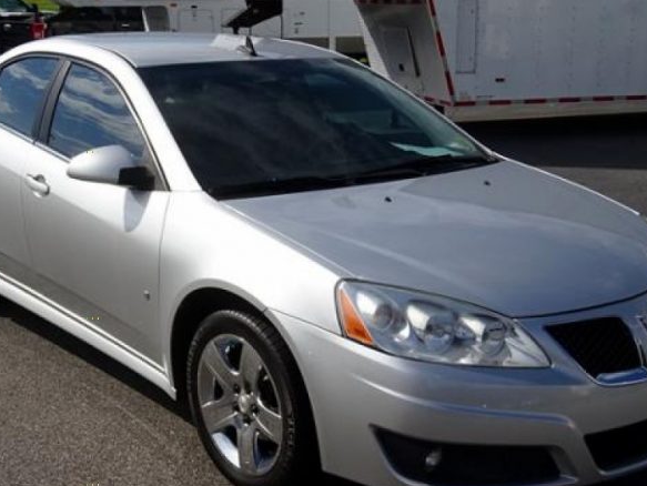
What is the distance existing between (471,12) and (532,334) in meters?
9.72

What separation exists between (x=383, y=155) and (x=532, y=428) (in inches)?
64.9

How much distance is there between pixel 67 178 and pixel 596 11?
9.75 metres

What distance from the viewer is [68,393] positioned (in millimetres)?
4565

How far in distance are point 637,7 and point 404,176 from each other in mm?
9652

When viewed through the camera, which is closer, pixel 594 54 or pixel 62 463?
pixel 62 463

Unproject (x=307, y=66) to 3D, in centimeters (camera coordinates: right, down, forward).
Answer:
(-7, -84, 485)

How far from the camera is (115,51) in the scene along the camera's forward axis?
4.61m

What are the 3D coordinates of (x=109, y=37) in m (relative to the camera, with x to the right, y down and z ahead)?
(-1.06, -1.02, 5.03)

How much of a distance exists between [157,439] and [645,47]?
1058 cm

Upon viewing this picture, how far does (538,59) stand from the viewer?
12655 mm

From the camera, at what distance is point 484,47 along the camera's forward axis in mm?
12357

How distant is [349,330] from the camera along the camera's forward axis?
316 cm

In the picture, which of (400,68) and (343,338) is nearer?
(343,338)

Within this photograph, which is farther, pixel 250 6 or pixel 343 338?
pixel 250 6

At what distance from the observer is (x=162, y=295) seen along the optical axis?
12.6 feet

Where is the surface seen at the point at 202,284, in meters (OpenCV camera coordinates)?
(-0.43, 0.15, 3.60)

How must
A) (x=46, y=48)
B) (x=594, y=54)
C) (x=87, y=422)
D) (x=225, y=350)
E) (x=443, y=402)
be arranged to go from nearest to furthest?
(x=443, y=402) → (x=225, y=350) → (x=87, y=422) → (x=46, y=48) → (x=594, y=54)

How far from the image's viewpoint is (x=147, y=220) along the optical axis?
3.92 meters

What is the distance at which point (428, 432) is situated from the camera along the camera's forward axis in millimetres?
3065

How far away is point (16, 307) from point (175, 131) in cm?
215

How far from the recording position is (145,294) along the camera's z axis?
12.9 ft

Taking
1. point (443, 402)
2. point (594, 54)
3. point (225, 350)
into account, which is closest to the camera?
point (443, 402)
